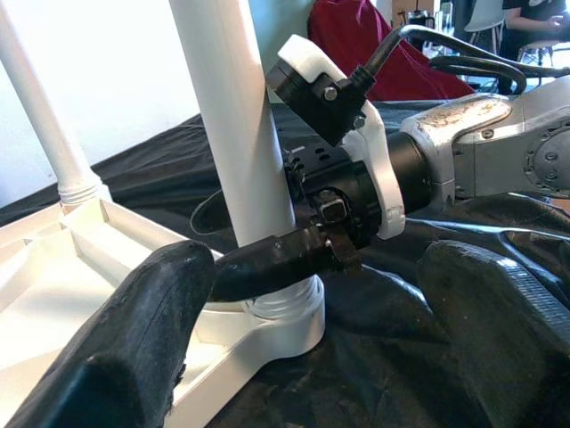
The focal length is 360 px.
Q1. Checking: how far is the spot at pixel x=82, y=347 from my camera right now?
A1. roughly 0.059 m

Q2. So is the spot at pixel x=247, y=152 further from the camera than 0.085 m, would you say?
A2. yes

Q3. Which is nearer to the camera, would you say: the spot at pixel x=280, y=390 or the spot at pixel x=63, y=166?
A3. the spot at pixel x=280, y=390

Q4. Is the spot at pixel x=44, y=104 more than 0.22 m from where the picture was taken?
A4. yes

